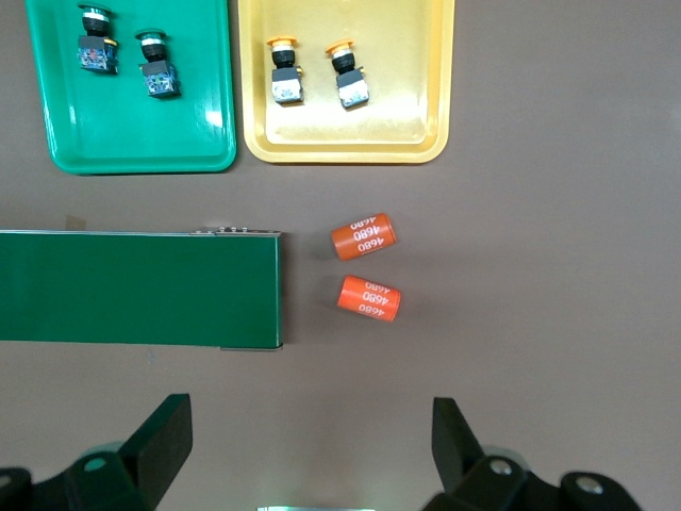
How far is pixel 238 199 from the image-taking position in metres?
0.577

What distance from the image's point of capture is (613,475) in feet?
2.133

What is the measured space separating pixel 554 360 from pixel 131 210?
0.658 m

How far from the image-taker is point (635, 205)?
564 millimetres

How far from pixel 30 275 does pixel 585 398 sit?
0.810m

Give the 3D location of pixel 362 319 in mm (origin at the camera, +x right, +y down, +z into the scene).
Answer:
(28, 92, 610)

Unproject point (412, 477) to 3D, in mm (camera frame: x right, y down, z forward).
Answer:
(112, 356, 661)

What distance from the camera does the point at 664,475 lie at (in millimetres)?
647

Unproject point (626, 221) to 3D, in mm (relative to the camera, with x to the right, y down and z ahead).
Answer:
(394, -49, 569)

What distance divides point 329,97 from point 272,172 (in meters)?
0.126

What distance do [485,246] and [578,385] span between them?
26.5 cm

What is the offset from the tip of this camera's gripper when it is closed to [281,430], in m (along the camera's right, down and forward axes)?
(-0.087, 0.215, 0.486)

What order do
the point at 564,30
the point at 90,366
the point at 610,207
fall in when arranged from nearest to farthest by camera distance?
1. the point at 564,30
2. the point at 610,207
3. the point at 90,366

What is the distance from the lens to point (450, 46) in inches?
20.04

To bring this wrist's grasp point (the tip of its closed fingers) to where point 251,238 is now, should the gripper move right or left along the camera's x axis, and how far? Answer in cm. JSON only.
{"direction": "left", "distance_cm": 10.5}

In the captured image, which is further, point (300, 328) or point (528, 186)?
point (300, 328)

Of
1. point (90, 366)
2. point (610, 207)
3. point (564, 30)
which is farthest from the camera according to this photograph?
point (90, 366)

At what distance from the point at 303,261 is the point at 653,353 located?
21.14 inches

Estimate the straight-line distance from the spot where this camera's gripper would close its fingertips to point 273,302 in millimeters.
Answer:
385

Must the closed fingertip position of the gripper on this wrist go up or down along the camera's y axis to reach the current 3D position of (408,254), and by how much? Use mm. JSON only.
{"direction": "up", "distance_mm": 63}

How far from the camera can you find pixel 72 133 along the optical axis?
1.852 ft

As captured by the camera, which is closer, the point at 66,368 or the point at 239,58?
the point at 239,58

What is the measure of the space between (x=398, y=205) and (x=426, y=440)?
371 mm

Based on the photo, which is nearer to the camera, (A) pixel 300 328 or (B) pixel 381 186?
(B) pixel 381 186

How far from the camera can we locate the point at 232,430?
2.139ft

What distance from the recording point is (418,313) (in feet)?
1.985

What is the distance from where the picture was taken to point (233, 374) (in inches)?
24.87
